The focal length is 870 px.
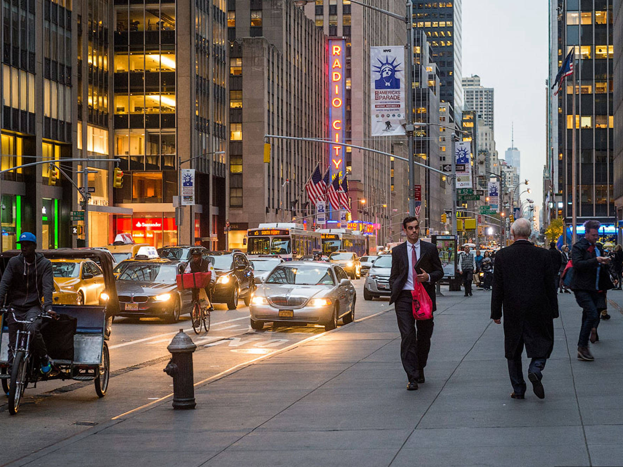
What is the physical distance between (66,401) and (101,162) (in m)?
60.8

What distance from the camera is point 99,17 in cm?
7083

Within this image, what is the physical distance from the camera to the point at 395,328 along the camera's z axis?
19.7 meters

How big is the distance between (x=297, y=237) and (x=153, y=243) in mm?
24946

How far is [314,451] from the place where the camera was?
720cm

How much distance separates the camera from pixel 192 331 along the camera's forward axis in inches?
795

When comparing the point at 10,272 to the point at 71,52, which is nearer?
the point at 10,272

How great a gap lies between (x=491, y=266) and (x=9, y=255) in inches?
1109

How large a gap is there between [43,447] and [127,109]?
224 feet

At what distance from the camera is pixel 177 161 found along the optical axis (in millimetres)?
73971

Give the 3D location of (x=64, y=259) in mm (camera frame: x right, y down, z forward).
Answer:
(-5928, 629, 20922)

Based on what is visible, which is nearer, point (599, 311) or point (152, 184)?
point (599, 311)

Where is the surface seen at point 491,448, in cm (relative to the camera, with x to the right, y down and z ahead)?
(144, 172, 698)

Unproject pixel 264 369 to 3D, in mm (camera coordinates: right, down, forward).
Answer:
(-685, 1987, 12795)

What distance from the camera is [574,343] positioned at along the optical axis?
15.0 metres

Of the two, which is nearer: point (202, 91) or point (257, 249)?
point (257, 249)

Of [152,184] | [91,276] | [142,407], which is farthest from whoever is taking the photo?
[152,184]

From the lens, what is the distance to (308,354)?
1474 cm

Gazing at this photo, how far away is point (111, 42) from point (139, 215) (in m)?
14.7

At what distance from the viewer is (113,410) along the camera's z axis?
386 inches

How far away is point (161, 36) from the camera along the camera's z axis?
74155 millimetres

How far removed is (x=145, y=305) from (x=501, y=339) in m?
9.57

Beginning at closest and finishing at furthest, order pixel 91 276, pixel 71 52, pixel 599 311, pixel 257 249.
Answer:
pixel 599 311 → pixel 91 276 → pixel 257 249 → pixel 71 52
